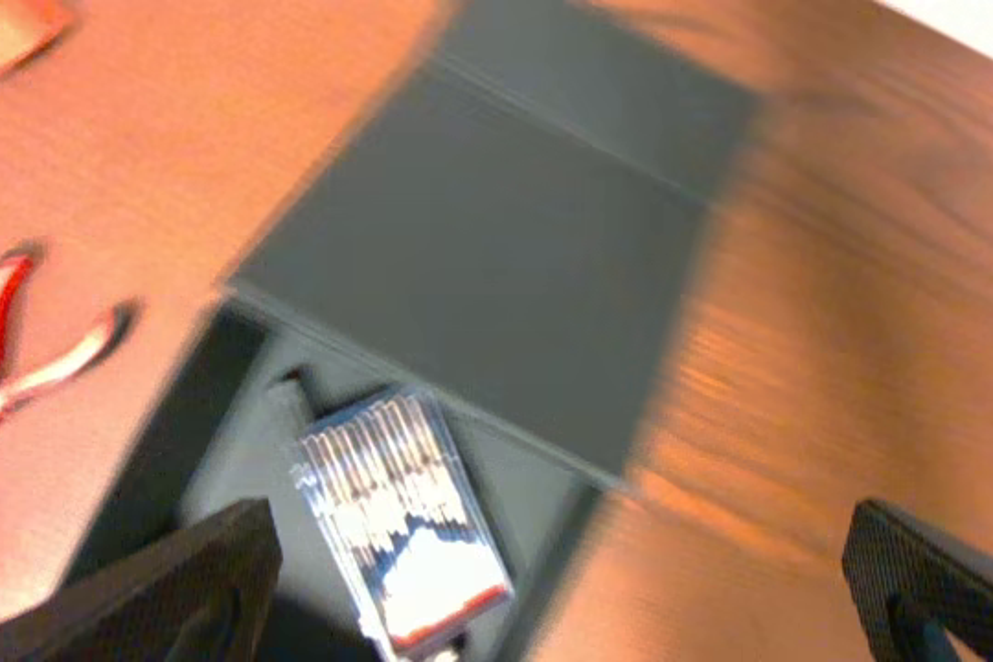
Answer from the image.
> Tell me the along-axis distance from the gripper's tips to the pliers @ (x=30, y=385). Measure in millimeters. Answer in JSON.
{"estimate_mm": 197}
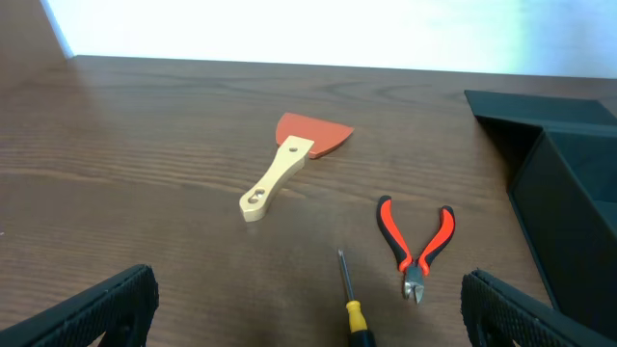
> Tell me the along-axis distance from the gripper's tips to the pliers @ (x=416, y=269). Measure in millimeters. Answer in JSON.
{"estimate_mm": 123}
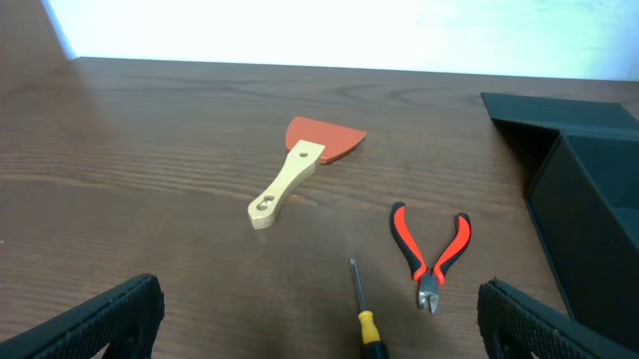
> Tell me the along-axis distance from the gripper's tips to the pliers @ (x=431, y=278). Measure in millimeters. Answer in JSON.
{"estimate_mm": 123}
